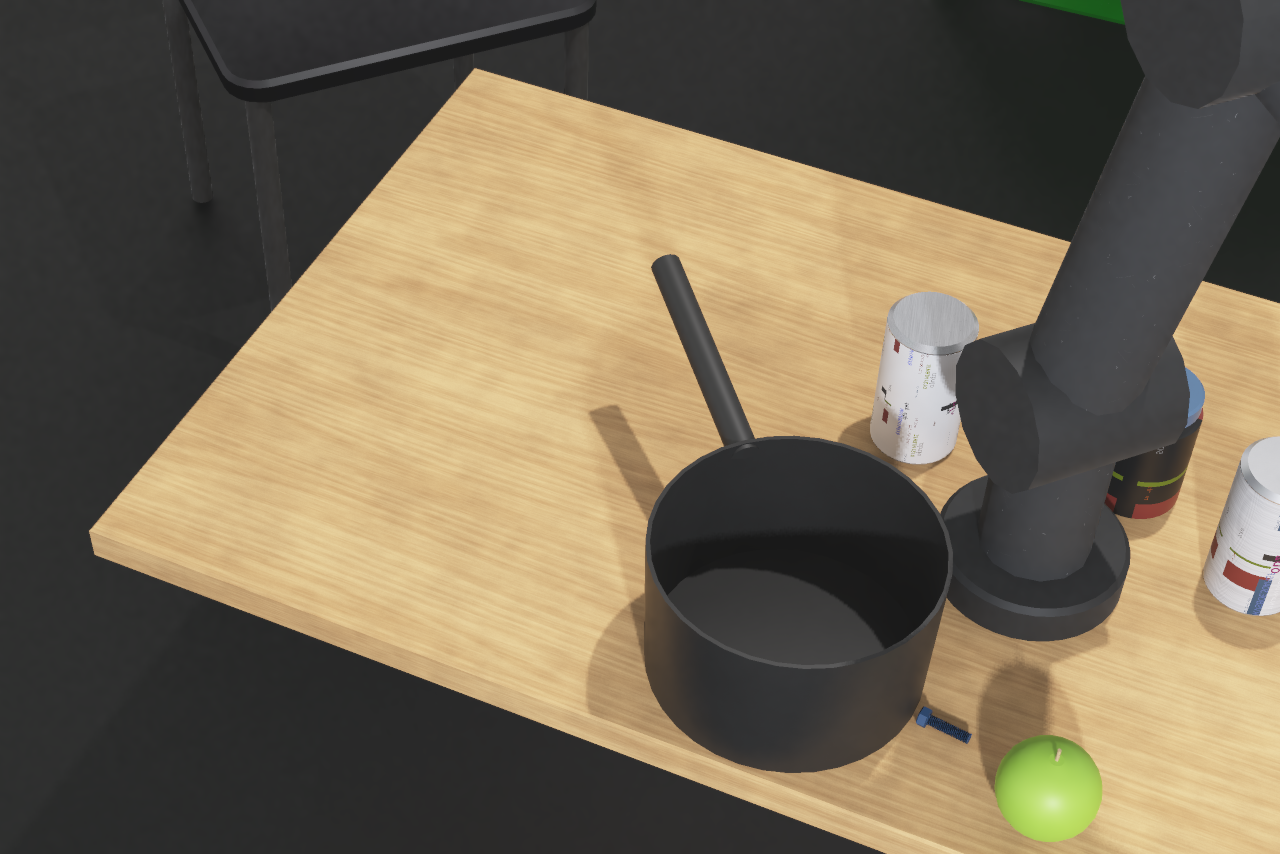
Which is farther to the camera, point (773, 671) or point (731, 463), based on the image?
point (731, 463)

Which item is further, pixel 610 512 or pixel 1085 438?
pixel 610 512

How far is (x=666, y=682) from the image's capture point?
1393 mm

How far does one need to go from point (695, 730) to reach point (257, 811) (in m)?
0.913

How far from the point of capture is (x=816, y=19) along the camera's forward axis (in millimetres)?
3188

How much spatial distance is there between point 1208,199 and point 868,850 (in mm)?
1150

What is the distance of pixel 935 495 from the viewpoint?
5.135ft

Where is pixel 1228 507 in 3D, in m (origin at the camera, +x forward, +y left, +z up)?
(1.457, -0.405, -0.055)

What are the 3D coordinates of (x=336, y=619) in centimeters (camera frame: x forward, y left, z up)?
(146.5, 21.0, -13.3)

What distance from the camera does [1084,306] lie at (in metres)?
1.268

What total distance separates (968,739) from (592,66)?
6.102ft

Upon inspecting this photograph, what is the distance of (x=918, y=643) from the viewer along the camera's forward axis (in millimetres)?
1338

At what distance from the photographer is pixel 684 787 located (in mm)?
2212

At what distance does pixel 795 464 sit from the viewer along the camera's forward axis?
4.782ft

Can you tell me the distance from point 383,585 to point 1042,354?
1.600 feet

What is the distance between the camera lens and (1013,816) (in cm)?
133.2

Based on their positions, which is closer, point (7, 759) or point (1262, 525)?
point (1262, 525)
